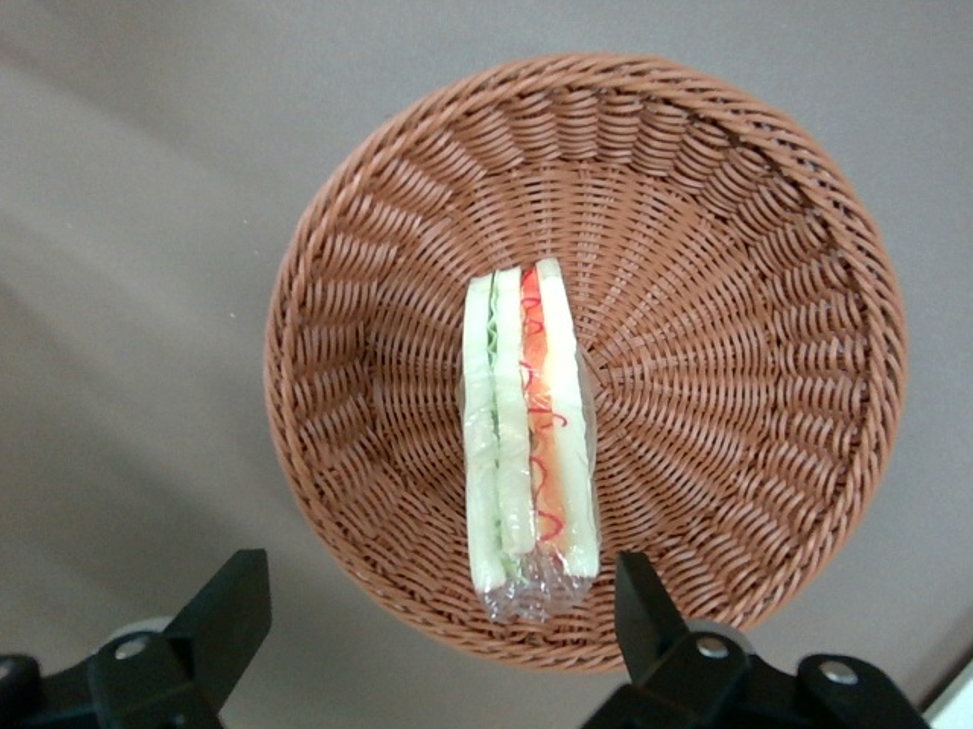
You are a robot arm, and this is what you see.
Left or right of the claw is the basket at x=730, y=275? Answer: Right, I think.
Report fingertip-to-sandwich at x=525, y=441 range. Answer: 7.9 centimetres away.
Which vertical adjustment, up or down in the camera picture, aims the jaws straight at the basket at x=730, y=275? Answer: Go up.
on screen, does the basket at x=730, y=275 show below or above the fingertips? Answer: In the shot, the basket at x=730, y=275 is above the fingertips.
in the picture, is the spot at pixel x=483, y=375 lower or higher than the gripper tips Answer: In the picture, the spot at pixel x=483, y=375 appears higher than the gripper tips.
